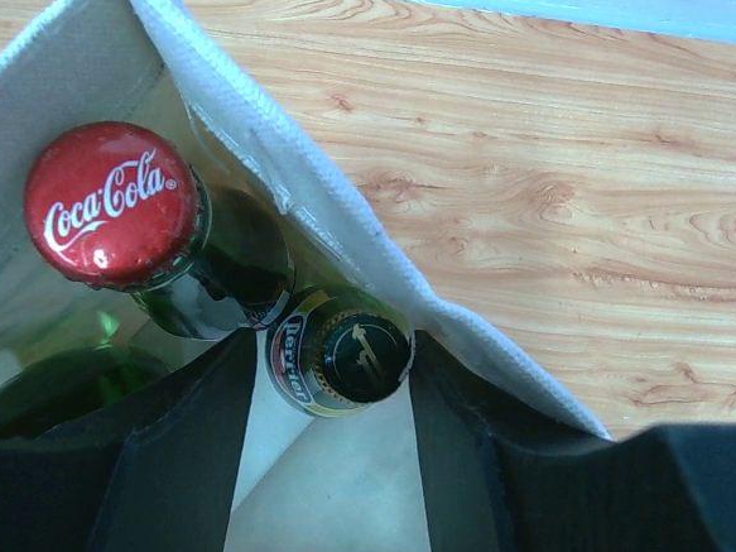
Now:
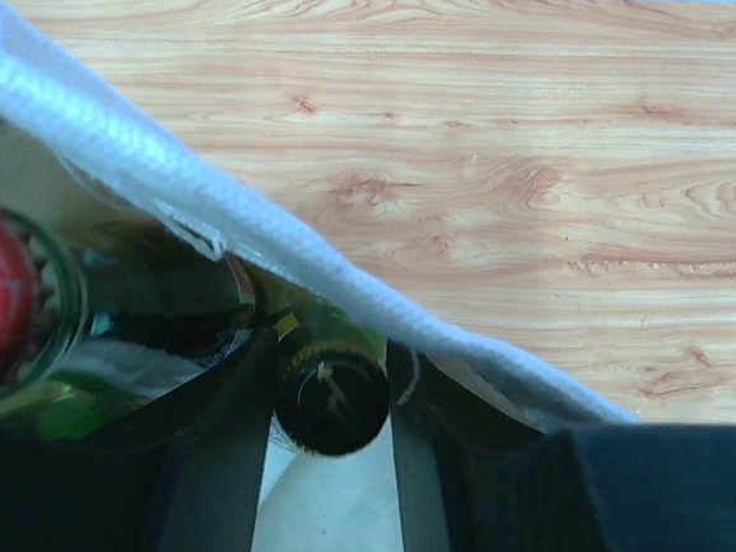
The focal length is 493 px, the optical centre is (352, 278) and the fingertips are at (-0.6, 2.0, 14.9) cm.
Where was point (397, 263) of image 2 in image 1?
[415, 258]
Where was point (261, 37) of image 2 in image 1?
[308, 36]
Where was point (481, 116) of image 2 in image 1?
[505, 130]
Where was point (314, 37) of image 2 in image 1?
[358, 41]
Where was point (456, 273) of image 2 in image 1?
[469, 273]
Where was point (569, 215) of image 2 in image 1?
[579, 230]
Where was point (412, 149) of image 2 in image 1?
[438, 154]
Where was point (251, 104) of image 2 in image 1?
[294, 98]
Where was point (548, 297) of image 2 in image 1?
[552, 304]
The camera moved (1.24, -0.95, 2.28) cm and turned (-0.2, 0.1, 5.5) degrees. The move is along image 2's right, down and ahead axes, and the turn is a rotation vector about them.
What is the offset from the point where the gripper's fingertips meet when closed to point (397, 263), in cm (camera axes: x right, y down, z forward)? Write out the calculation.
Match in image 1: (415, 258)
Lens distortion: small
Corrected for the turn = (415, 258) rotated by (0.2, -0.1, -5.5) degrees = (412, 250)
Disparity in x = 412 - 397 = 15 px
Pixels from centre = 412 - 352 = 60 px
Depth = (focal length * move right - pixels from centre * move ahead) / disparity = (493 * 1.24 - 60 * 2.28) / 15 = (611.32 - 136.8) / 15 = 474.52 / 15 = 31.6 cm
Right of the camera = (x - centre x) * depth / focal length = (397 - 352) * 31.6 / 493 = 2.9 cm
Down from the camera = (y - centre y) * depth / focal length = (263 - 278) * 31.6 / 493 = -1.0 cm
Offset = (right, down, depth) - fingertips = (2.9, -1.0, 31.6) - (-0.6, 2.0, 14.9) = (3.5, -3.0, 16.7) cm
Between the fingers? no
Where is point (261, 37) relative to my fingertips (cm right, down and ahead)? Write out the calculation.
Match in image 1: (308, 36)
Lens distortion: small
Corrected for the turn = (308, 36) rotated by (0.2, -0.1, -5.5) degrees = (284, 39)
Disparity in x = 284 - 261 = 23 px
Pixels from centre = 284 - 352 = -68 px
Depth = (focal length * move right - pixels from centre * move ahead) / disparity = (493 * 1.24 - (-68) * 2.28) / 23 = (611.32 - (-155.04)) / 23 = 766.36 / 23 = 33.3 cm
Right of the camera = (x - centre x) * depth / focal length = (261 - 352) * 33.3 / 493 = -6.1 cm
Down from the camera = (y - centre y) * depth / focal length = (37 - 278) * 33.3 / 493 = -16.3 cm
Offset = (right, down, depth) - fingertips = (-6.1, -16.3, 33.3) - (-0.6, 2.0, 14.9) = (-5.5, -18.3, 18.4) cm
Between the fingers? no
